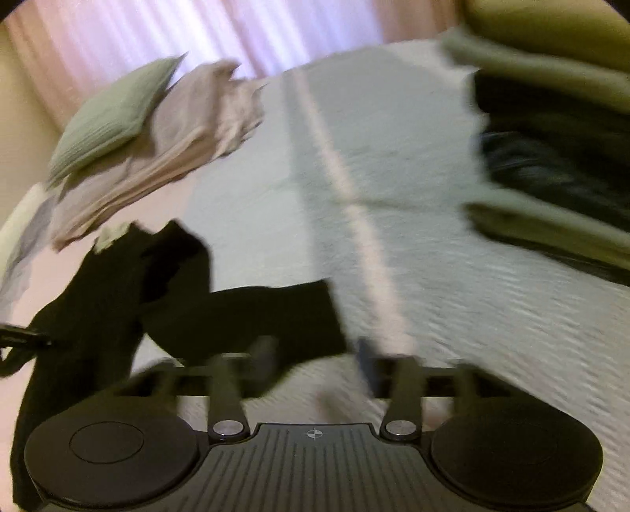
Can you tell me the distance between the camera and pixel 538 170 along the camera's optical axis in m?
0.18

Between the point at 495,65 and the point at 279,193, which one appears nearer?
the point at 495,65

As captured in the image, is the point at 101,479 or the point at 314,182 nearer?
the point at 101,479

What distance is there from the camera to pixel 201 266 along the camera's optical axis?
0.36 meters

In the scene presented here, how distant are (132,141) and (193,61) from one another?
40.17 inches

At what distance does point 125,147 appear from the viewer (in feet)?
1.79

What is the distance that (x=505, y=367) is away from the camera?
17.9cm

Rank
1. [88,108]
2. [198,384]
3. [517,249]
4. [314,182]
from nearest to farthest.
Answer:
[198,384], [517,249], [314,182], [88,108]

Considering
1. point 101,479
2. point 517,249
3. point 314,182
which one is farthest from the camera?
point 314,182

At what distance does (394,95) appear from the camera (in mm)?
534

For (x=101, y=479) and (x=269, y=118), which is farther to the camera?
(x=269, y=118)

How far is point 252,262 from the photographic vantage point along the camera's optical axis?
0.36 m

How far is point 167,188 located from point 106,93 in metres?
0.43

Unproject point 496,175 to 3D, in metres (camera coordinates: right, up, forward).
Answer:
(0.181, 0.092, 0.217)

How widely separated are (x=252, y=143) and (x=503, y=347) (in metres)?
0.59

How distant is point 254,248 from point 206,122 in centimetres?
36.8

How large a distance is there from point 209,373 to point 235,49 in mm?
1623

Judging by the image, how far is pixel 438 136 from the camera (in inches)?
15.74

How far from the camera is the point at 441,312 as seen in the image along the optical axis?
23.3 cm

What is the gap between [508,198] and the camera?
0.717 feet

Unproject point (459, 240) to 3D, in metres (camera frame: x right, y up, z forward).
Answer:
(0.163, 0.034, 0.271)

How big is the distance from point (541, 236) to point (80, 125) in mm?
983

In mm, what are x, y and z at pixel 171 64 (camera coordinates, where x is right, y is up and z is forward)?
(-404, 631, 634)
